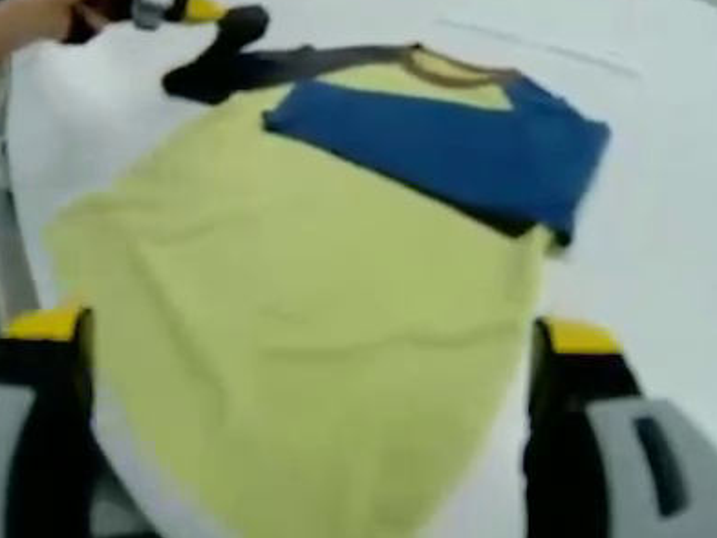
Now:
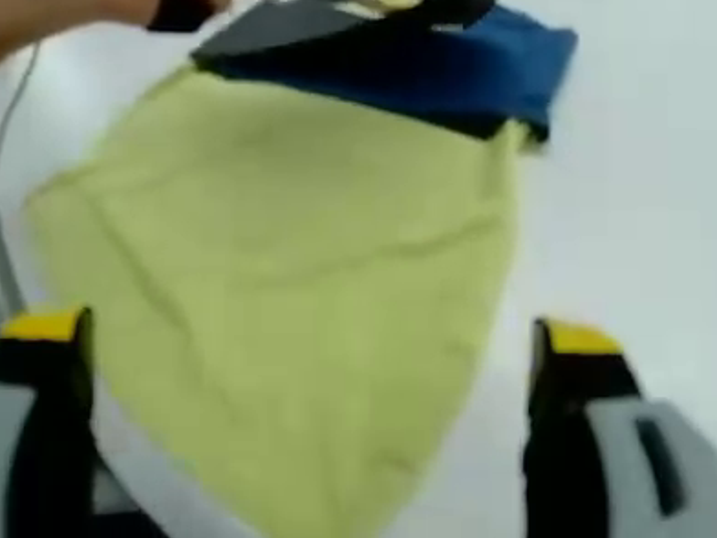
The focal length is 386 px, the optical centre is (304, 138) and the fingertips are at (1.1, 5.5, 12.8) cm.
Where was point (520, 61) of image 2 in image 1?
[551, 156]
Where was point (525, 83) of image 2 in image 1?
[555, 181]
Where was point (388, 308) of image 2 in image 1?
[408, 392]
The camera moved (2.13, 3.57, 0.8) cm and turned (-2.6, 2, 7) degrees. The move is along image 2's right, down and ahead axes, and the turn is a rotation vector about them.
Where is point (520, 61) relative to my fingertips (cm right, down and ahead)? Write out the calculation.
In image 1: (551, 156)
Lens distortion: too large to triangulate
Estimated depth ~ 25.3 cm
Right of the camera ~ 16.2 cm
Down from the camera ~ -5.8 cm
Offset = (right, down, depth) - fingertips = (16.2, -5.8, 25.3) - (1.1, 5.5, 12.8) = (15.1, -11.3, 12.5) cm
Between the fingers? no
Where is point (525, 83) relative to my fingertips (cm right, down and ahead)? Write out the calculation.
In image 1: (555, 181)
Lens distortion: too large to triangulate
Estimated depth ~ 22.7 cm
Right of the camera ~ 14.9 cm
Down from the camera ~ -3.8 cm
Offset = (right, down, depth) - fingertips = (14.9, -3.8, 22.7) - (1.1, 5.5, 12.8) = (13.8, -9.3, 9.9) cm
Between the fingers? no
